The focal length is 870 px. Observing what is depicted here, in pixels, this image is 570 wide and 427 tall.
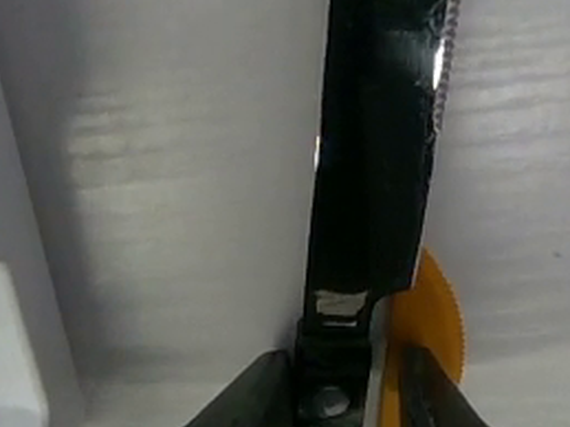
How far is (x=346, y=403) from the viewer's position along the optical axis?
143 millimetres

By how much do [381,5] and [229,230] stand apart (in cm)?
4.5

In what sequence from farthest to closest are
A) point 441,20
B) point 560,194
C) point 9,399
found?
point 9,399 → point 560,194 → point 441,20

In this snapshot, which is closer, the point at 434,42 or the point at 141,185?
the point at 434,42

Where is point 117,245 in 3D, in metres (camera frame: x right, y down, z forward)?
(-0.026, 0.005, 0.140)

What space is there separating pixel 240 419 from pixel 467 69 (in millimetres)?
58

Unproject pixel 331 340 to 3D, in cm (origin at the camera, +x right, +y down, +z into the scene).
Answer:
(0.7, 2.0, 13.7)

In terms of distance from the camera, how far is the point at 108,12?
12.1cm

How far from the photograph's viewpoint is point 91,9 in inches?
4.76

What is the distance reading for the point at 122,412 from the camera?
15.8cm

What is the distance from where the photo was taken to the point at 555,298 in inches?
5.64

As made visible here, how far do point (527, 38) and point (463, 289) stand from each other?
4.3 cm

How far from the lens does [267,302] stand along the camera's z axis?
0.476ft

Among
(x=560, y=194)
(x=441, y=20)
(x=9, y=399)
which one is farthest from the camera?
(x=9, y=399)

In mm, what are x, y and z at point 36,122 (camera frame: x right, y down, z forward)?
(-35, -13, 130)

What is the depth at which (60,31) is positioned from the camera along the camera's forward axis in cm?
12.3

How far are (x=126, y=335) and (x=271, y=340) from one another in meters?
0.024

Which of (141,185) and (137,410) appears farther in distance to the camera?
(137,410)

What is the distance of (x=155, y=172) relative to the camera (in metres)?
0.133

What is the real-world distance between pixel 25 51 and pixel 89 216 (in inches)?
1.05

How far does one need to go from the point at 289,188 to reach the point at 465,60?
1.29 inches

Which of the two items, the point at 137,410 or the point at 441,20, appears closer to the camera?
the point at 441,20

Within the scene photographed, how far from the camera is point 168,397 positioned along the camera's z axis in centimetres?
15.6
